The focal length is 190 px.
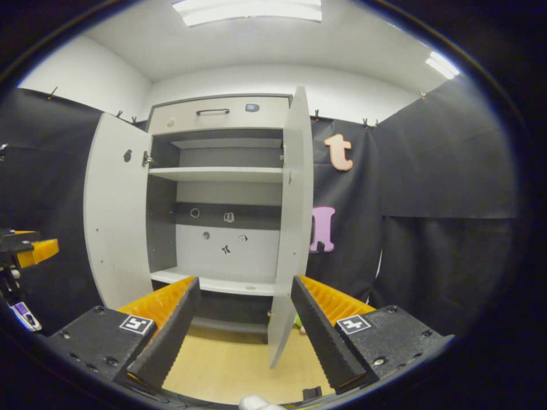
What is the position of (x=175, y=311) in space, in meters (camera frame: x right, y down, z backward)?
(-0.045, 0.059, -0.064)

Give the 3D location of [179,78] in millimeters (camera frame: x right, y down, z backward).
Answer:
(-285, -491, -406)

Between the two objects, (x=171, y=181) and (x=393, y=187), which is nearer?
(x=171, y=181)

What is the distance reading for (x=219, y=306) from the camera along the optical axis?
0.742ft

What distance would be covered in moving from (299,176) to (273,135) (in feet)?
0.377

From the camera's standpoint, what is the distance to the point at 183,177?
0.702ft

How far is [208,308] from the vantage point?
8.66 inches

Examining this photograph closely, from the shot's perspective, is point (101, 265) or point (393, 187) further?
point (393, 187)

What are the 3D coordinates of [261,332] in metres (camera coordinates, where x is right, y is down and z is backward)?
(-0.007, 0.190, -0.186)

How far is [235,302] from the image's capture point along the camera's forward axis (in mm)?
235

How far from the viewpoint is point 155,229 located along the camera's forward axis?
8.10 inches

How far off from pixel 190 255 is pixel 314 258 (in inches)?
9.32

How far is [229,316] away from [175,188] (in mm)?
237

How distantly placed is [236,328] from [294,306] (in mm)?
160

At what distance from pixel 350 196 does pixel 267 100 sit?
0.893 ft

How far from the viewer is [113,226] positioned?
0.124 meters

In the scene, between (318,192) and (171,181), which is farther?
(318,192)

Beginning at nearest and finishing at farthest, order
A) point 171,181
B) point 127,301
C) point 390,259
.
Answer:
point 127,301 < point 171,181 < point 390,259

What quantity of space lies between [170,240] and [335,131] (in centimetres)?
42.7

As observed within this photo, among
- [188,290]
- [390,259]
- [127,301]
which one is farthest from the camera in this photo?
[390,259]

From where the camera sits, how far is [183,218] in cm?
26.5

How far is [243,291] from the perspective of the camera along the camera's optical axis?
0.186 meters

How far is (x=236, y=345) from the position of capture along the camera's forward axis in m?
0.185
